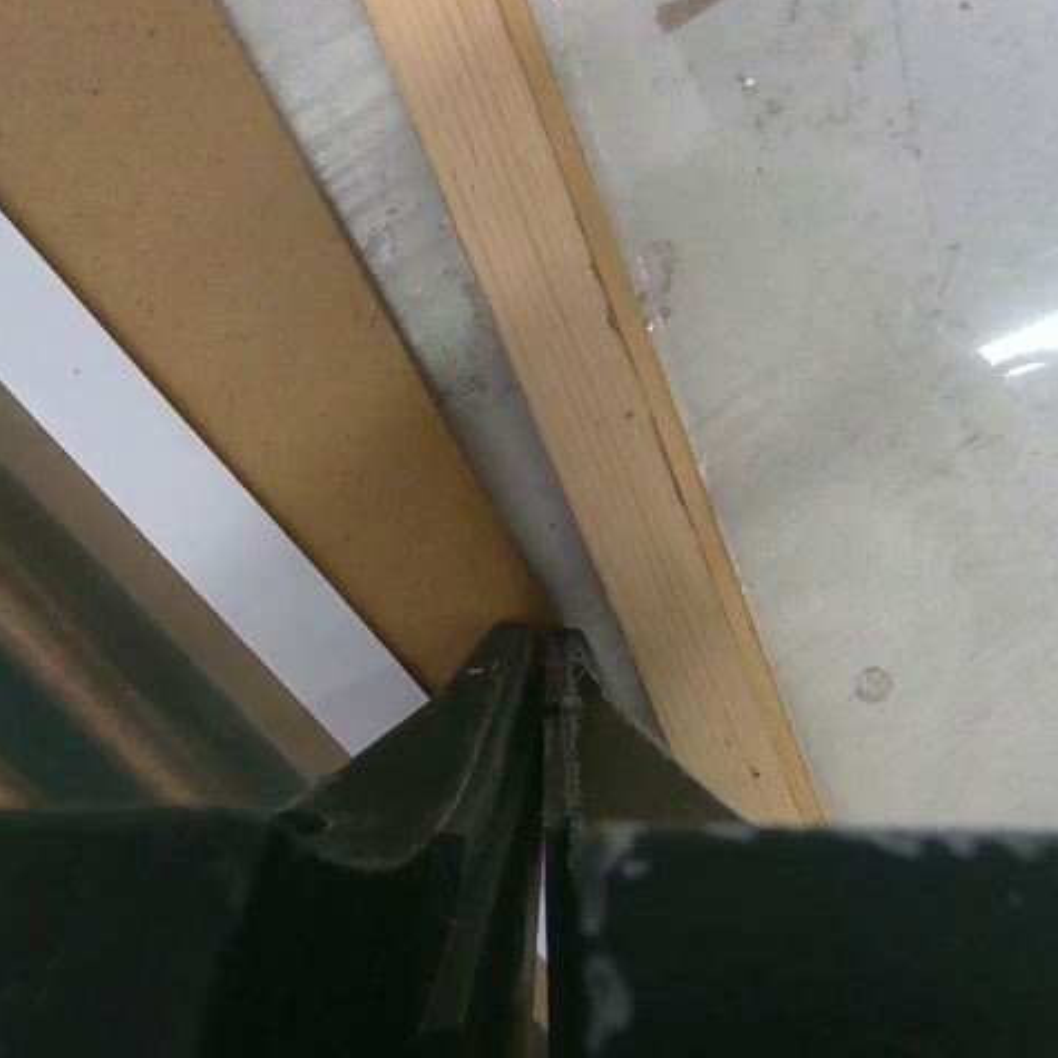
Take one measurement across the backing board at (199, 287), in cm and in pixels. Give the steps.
Physical span ≈ 3.5 cm
Opposite edges: (128, 350), (315, 186)
Span in the image = √((315 - 128)² + (350 - 186)²) = 249 px
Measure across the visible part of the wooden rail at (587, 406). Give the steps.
Physical span ≈ 2.0 cm
Opposite edges: (538, 426), (664, 375)
Span in the image = √((664 - 538)² + (426 - 375)²) = 136 px
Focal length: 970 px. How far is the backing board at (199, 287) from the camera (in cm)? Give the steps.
Depth = focal length × physical span / span in the image = 970 × 3.5 / 249 = 13.6 cm
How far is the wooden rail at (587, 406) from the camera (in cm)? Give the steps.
Depth = focal length × physical span / span in the image = 970 × 2.0 / 136 = 14.3 cm
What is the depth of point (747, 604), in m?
0.156
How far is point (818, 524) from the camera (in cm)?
15.5
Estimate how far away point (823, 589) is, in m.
0.159
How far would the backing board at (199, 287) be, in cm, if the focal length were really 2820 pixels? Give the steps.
Depth = focal length × physical span / span in the image = 2820 × 3.5 / 249 = 39.6 cm
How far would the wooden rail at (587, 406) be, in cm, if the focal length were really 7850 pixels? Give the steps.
Depth = focal length × physical span / span in the image = 7850 × 2.0 / 136 = 115.4 cm
